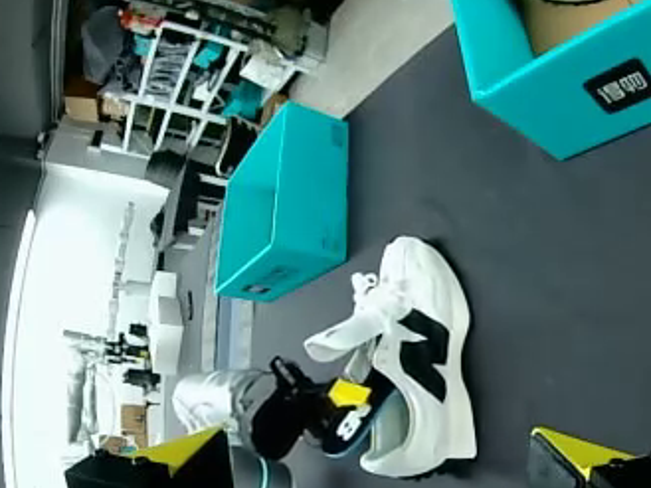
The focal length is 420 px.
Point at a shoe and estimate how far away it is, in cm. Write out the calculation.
Pixel: (410, 307)
Endpoints: (364, 276), (451, 460)
Size in pixels = √((451 - 364)² + (460 - 276)²) = 204 px
Physical size ≈ 23.5 cm
Distance = focal length · physical size / size in pixels = 420 · 23.5 / 204 = 48.4 cm
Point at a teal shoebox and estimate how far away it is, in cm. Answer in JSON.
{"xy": [558, 103], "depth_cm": 30.4}
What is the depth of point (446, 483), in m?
0.456
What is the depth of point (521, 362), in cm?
40.5
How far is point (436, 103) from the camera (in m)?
0.575
